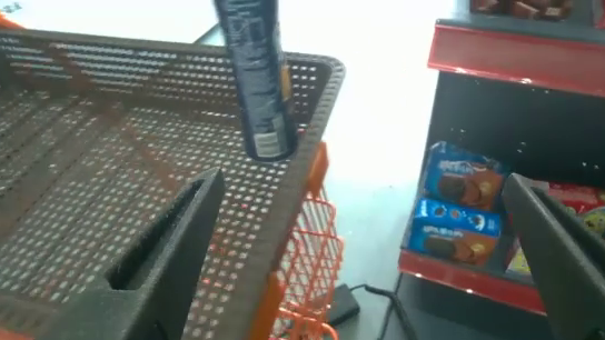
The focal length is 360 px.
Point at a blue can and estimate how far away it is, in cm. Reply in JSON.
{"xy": [266, 71], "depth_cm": 34.0}
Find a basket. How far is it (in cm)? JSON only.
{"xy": [108, 122], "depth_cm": 49.7}
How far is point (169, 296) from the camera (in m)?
0.088
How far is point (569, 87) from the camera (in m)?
0.307
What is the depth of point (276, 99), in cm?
36.6
